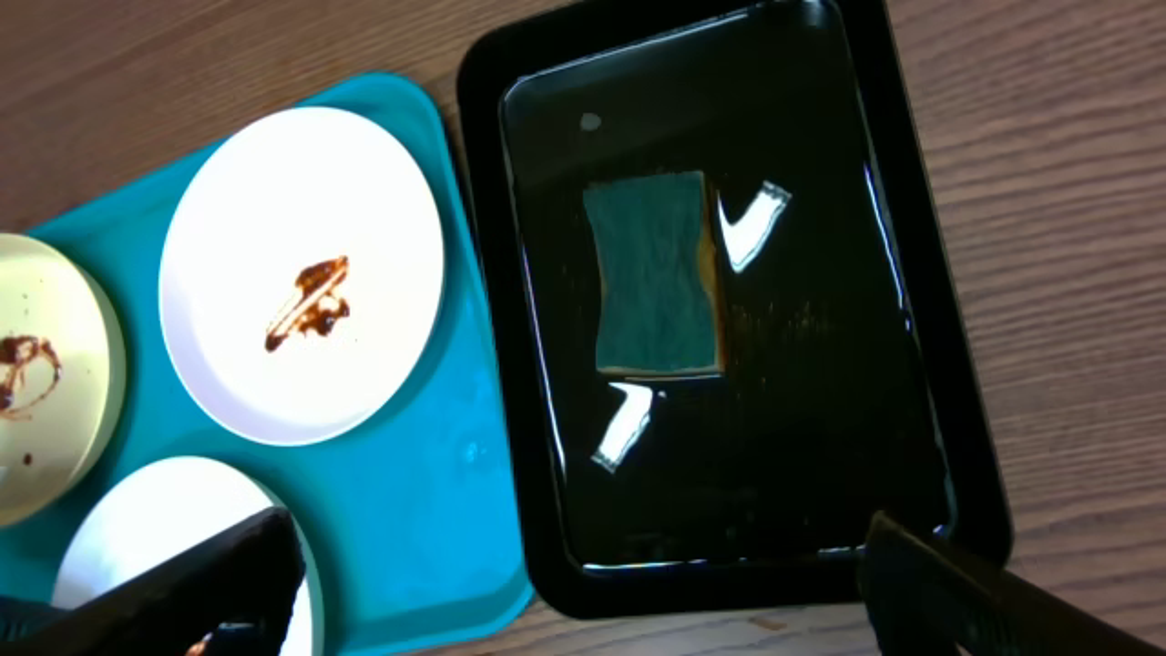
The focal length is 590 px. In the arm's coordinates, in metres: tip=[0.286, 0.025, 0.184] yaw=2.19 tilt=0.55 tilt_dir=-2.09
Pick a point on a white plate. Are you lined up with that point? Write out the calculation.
White plate: at (310, 194)
Going straight down, the gripper lands at: (680, 428)
Gap right in the picture ~ -0.213 m
Gap up in the picture ~ 0.127 m
Picture right, in the arm's axes = (cos(yaw), sin(yaw)) = (cos(2.19), sin(2.19)) = (-0.580, 0.814)
Picture up, in the arm's axes = (-sin(yaw), cos(yaw)) = (-0.814, -0.580)
Move = gap right * picture right + gap up * picture up = -0.213 * (-0.580, 0.814) + 0.127 * (-0.814, -0.580) = (0.020, -0.247) m
Target = tip + move = (0.286, 0.025) + (0.020, -0.247) = (0.306, -0.222) m
Length of the move = sqrt(0.020**2 + (-0.247)**2) = 0.248 m
Lined up (within 0.02 m)? 0.248 >= 0.02, so no
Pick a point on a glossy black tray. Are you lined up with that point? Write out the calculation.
Glossy black tray: at (705, 474)
Going straight down, the gripper lands at: (680, 428)
Gap right in the picture ~ 0.011 m
Gap up in the picture ~ -0.020 m
Picture right, in the arm's axes = (cos(yaw), sin(yaw)) = (cos(2.19), sin(2.19)) = (-0.580, 0.814)
Picture up, in the arm's axes = (-sin(yaw), cos(yaw)) = (-0.814, -0.580)
Move = gap right * picture right + gap up * picture up = 0.011 * (-0.580, 0.814) + (-0.020) * (-0.814, -0.580) = (0.010, 0.021) m
Target = tip + move = (0.286, 0.025) + (0.010, 0.021) = (0.296, 0.046) m
Length of the move = sqrt(0.010**2 + 0.021**2) = 0.023 m
Lined up (within 0.02 m)? 0.023 >= 0.02, so no
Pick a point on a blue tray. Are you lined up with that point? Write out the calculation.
Blue tray: at (398, 491)
Going straight down, the gripper lands at: (680, 428)
Gap right in the picture ~ -0.150 m
Gap up in the picture ~ -0.039 m
Picture right, in the arm's axes = (cos(yaw), sin(yaw)) = (cos(2.19), sin(2.19)) = (-0.580, 0.814)
Picture up, in the arm's axes = (-sin(yaw), cos(yaw)) = (-0.814, -0.580)
Move = gap right * picture right + gap up * picture up = -0.150 * (-0.580, 0.814) + (-0.039) * (-0.814, -0.580) = (0.119, -0.099) m
Target = tip + move = (0.286, 0.025) + (0.119, -0.099) = (0.405, -0.074) m
Length of the move = sqrt(0.119**2 + (-0.099)**2) = 0.155 m
Lined up (within 0.02 m)? 0.155 >= 0.02, so no
